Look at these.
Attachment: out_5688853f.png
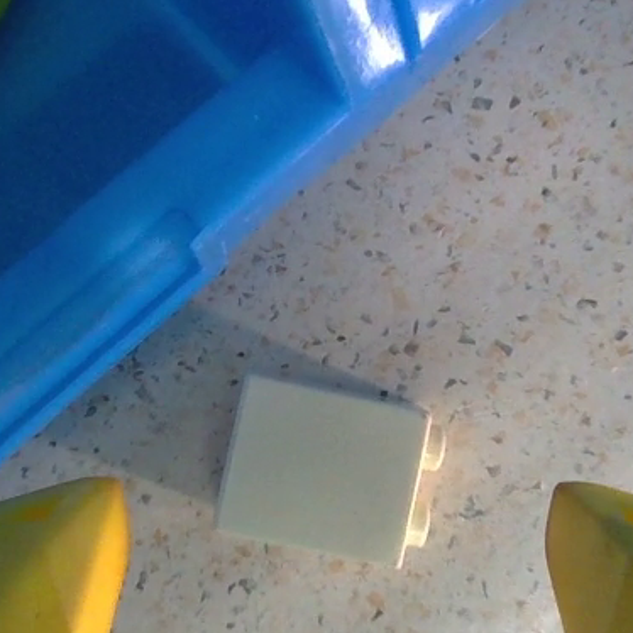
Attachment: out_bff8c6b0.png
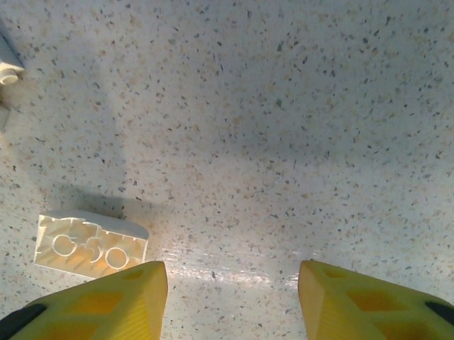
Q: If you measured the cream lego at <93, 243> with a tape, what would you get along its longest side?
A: Roughly 63 millimetres
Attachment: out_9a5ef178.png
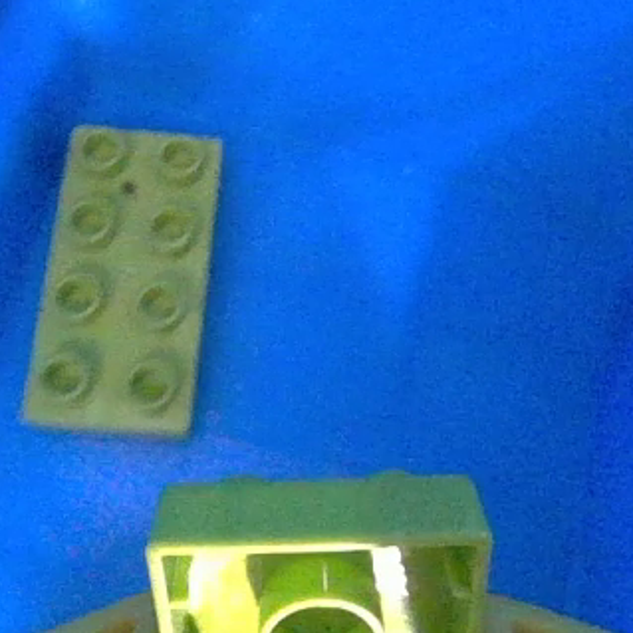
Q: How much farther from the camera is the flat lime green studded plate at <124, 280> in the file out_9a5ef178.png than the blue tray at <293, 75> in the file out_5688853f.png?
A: 66 millimetres
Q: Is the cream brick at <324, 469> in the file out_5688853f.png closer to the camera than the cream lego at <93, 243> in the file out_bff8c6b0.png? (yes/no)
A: Yes
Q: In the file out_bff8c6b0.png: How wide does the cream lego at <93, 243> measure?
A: Roughly 36 millimetres
